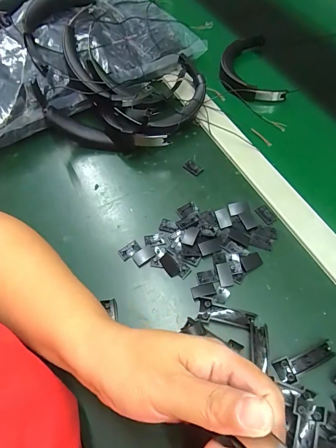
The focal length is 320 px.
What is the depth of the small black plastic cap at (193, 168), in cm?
44.1
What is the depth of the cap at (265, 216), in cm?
40.0
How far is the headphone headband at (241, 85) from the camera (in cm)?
53.5
